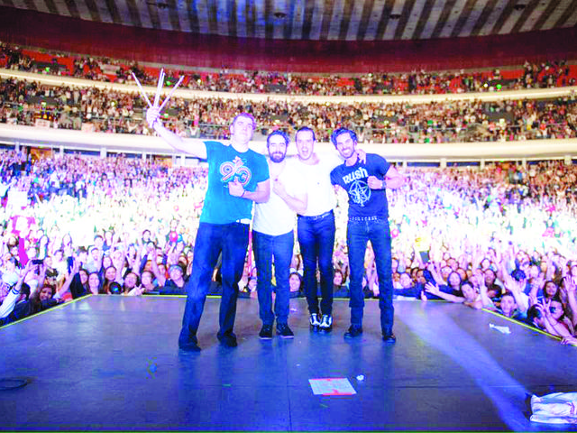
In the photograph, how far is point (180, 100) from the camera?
69.7 ft

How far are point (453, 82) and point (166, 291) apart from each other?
21517 mm

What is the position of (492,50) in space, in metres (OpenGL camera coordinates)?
(11.03, 8.99, -22.27)

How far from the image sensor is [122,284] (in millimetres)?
4960

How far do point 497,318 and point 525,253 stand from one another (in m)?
4.09

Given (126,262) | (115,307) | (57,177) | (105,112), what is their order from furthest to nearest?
(105,112)
(57,177)
(126,262)
(115,307)

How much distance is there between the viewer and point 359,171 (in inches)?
124

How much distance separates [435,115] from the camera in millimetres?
20986

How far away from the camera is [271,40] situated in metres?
23.3

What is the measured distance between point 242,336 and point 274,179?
3.90 ft

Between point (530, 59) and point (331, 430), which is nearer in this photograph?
point (331, 430)

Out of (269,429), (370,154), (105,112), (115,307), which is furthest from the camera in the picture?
(105,112)

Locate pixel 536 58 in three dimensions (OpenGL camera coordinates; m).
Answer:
(13.03, 8.30, -21.64)

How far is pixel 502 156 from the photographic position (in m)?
20.3

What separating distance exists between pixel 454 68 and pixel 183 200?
17887 mm

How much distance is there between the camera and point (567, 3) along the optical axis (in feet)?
62.5

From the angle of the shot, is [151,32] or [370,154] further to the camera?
[151,32]

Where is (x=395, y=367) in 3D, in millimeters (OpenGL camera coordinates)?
(621, -878, -2393)

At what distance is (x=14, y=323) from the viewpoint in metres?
3.13

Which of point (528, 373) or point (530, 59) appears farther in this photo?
point (530, 59)

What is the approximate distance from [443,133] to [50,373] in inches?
799

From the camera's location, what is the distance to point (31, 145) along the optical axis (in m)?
18.9

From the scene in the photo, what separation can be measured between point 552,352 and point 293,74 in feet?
74.0
